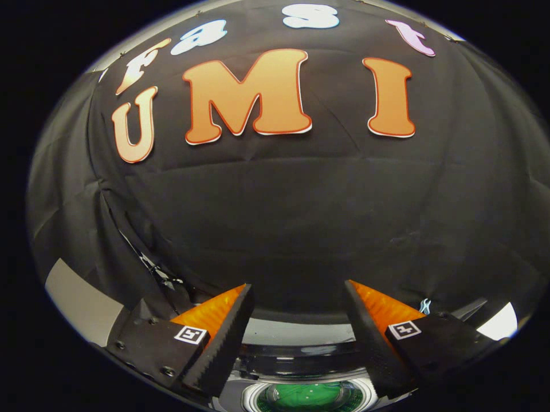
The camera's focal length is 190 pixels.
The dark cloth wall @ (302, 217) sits 59.6 centimeters from the camera.
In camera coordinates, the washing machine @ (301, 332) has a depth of 93.7 centimeters.
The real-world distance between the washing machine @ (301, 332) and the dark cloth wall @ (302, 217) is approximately 95.3 centimeters.
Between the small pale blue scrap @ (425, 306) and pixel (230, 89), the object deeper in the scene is the small pale blue scrap @ (425, 306).
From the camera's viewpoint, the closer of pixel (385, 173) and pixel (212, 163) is pixel (385, 173).
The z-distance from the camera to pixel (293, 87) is 40.7 centimeters.
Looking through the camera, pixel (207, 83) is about 43.6 centimeters away.
